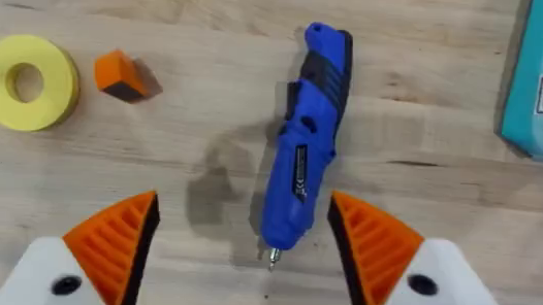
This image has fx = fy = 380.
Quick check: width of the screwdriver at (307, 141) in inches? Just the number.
2.1
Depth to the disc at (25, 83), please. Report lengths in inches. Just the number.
14.2
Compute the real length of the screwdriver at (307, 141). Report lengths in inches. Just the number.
7.9
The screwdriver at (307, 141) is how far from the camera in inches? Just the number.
12.9
